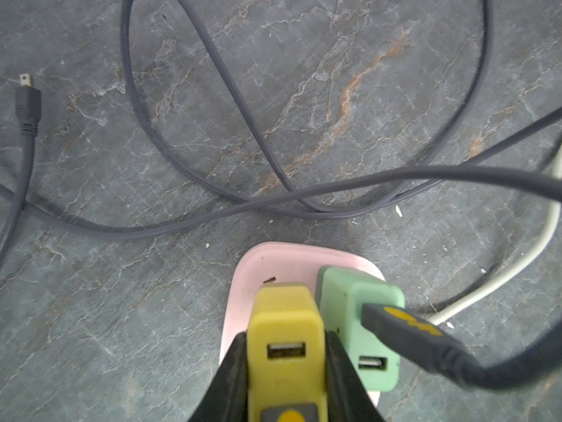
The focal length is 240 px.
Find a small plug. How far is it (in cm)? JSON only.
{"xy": [27, 95], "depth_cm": 15.6}
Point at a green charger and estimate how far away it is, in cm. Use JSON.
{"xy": [355, 285], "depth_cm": 10.6}
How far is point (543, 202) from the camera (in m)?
0.196
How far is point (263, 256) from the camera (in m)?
0.152
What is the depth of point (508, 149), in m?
0.196
